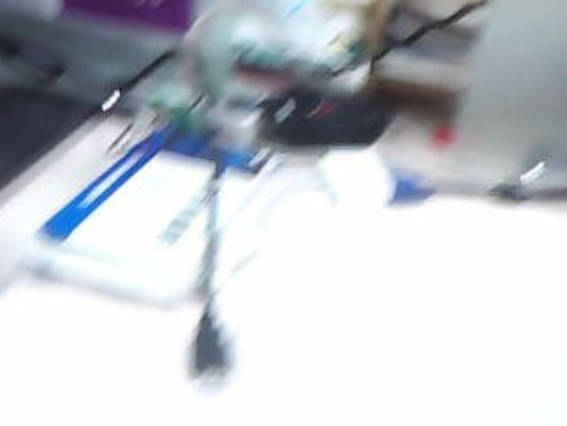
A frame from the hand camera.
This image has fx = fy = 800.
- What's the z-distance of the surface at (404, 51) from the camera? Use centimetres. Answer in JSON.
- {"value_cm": 69}
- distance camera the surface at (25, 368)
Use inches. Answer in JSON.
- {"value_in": 15}
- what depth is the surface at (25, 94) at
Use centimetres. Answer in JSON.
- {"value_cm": 64}
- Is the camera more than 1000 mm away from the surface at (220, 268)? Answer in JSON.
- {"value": false}
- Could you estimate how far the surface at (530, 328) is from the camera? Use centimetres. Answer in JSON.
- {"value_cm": 48}
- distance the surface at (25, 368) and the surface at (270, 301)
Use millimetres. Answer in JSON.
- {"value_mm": 144}
